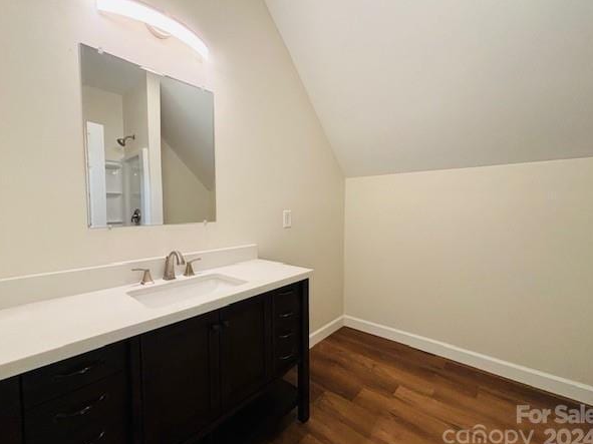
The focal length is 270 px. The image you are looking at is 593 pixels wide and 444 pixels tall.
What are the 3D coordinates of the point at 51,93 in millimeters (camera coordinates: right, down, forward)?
(-937, -492, 1047)

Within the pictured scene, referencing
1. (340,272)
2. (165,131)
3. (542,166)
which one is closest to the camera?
(165,131)

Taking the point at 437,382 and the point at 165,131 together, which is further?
the point at 437,382

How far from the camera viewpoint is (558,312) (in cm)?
171

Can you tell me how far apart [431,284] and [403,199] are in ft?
2.40

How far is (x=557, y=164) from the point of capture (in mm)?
1683

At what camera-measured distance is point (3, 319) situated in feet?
2.82

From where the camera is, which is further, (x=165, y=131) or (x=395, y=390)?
(x=395, y=390)

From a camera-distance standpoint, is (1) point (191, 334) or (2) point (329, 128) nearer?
(1) point (191, 334)

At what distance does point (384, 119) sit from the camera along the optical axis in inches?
79.7

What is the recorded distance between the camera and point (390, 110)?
195cm

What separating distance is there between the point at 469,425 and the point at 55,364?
1.89m

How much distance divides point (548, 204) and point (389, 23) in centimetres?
150

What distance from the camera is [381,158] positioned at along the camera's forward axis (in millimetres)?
2283

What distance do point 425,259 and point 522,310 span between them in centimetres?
68

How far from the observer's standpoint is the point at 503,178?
6.10 feet

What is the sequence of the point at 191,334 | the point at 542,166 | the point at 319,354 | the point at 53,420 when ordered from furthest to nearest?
the point at 319,354, the point at 542,166, the point at 191,334, the point at 53,420

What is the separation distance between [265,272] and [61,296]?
84 centimetres

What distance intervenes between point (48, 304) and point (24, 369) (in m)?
0.45

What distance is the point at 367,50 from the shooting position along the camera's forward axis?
1.74 meters

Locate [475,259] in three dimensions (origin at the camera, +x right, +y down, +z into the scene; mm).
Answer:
(1326, 276, 1991)

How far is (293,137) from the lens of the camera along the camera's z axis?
2088 mm

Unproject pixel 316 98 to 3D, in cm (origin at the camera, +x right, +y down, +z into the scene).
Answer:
(16, -100, 219)
